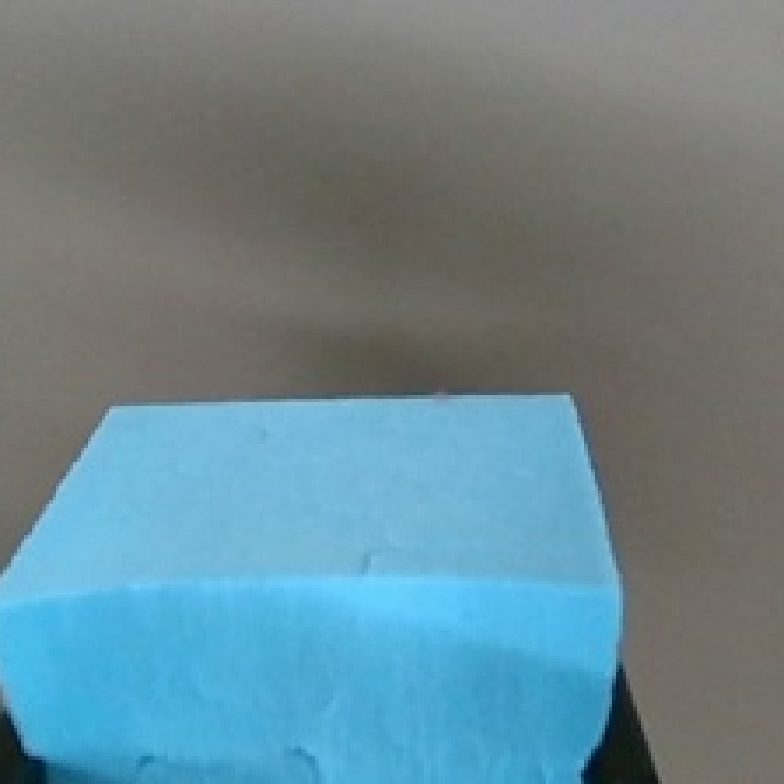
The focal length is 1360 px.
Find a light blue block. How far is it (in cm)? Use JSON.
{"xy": [306, 635], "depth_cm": 13.2}
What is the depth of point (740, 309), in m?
0.301
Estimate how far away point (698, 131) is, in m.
0.291
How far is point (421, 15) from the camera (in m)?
0.286
